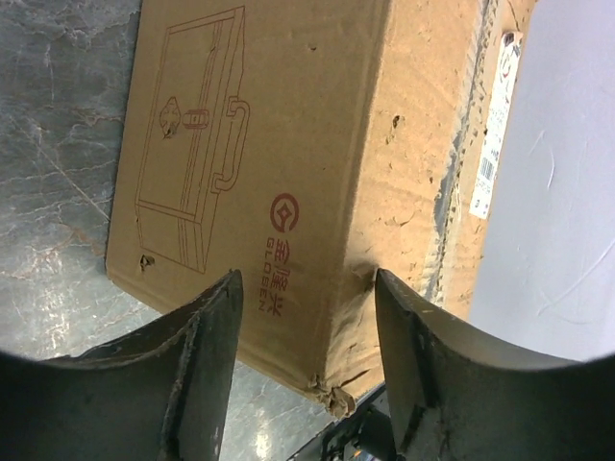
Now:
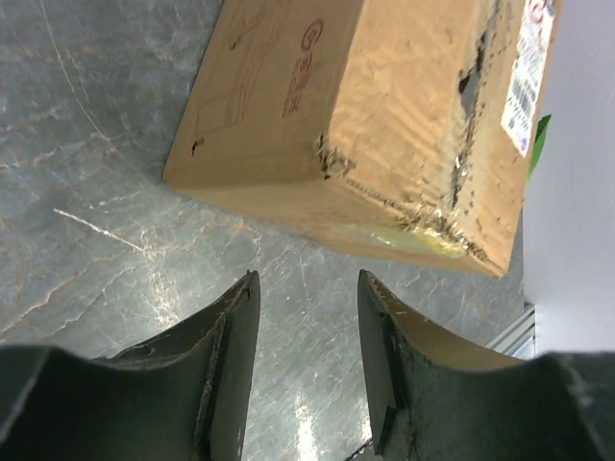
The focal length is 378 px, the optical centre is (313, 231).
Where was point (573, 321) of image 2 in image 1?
hidden
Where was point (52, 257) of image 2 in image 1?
out of view
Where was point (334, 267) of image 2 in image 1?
hidden
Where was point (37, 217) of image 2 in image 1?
out of view
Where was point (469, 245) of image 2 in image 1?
hidden
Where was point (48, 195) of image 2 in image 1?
out of view
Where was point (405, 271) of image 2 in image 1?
hidden
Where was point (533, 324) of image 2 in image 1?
hidden
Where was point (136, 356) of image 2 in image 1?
on the gripper
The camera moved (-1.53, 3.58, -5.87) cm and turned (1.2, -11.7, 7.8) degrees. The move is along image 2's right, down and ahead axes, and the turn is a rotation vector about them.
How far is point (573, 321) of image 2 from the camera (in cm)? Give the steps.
Match in image 1: hidden, so can't triangulate
Depth ≈ 75.6 cm
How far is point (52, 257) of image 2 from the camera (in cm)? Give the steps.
Match in image 1: out of view, so can't triangulate
Depth ≈ 24.1 cm
